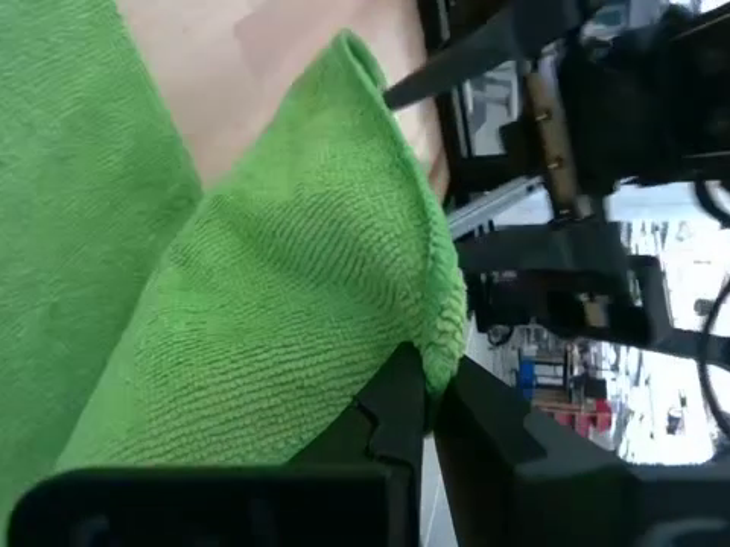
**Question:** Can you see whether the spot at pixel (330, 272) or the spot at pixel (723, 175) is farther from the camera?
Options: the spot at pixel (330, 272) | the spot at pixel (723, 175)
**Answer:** the spot at pixel (723, 175)

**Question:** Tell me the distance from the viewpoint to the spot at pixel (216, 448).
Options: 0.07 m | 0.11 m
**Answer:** 0.11 m

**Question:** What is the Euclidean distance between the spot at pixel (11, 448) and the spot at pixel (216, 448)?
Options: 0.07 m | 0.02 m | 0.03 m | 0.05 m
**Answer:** 0.07 m

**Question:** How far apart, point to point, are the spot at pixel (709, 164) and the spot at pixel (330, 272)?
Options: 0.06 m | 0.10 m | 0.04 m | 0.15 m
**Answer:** 0.15 m

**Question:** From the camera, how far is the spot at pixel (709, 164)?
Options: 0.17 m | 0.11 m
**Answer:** 0.17 m

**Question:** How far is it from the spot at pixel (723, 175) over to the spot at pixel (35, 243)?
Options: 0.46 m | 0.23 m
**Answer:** 0.23 m

